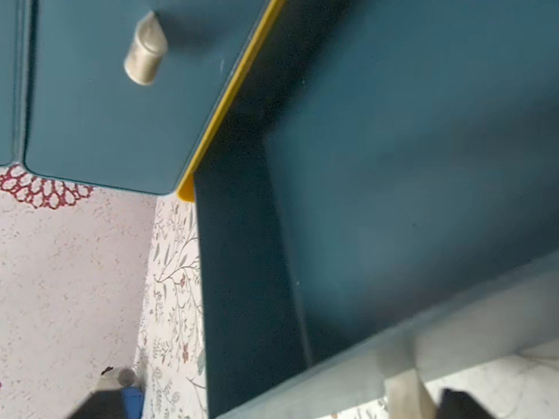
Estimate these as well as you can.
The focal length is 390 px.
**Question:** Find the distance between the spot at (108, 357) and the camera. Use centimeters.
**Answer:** Along the camera's viewing axis, the spot at (108, 357) is 66.4cm out.

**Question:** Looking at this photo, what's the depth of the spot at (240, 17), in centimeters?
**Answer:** The camera is separated from the spot at (240, 17) by 14.2cm.

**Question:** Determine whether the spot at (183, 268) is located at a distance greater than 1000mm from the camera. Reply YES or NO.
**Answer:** NO

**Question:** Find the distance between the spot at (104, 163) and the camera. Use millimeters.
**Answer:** From where the picture was taken, the spot at (104, 163) is about 191mm away.

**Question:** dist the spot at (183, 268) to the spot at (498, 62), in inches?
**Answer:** The distance from the spot at (183, 268) to the spot at (498, 62) is 15.1in.

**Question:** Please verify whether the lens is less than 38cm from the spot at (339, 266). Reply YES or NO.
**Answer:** YES

